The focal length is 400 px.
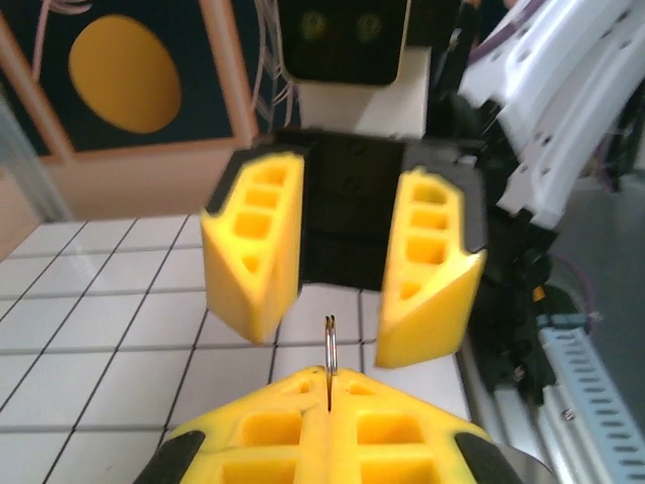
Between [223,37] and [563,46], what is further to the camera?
[223,37]

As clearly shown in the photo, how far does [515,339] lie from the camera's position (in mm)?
415

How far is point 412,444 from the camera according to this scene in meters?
0.063

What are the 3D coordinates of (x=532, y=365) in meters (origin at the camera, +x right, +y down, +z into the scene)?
(0.209, 0.119, 0.389)

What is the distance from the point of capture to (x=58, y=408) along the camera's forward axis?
429mm

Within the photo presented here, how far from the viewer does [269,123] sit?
2.228 ft

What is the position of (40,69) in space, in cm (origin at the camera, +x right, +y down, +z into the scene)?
(-45.4, -28.4, 64.1)

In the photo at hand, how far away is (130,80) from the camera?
0.645 metres

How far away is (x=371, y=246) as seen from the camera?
0.170 meters

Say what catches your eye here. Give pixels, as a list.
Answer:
- keyring [330, 341]

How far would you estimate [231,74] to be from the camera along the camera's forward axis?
2.073 feet

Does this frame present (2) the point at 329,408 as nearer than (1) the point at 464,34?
Yes

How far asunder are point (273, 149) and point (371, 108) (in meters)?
0.043

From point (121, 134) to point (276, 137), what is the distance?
662mm

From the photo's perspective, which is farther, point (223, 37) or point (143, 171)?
point (143, 171)

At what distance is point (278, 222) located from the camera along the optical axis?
115mm

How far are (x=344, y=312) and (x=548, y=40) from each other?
0.342 meters

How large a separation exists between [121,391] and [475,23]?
1.551 ft
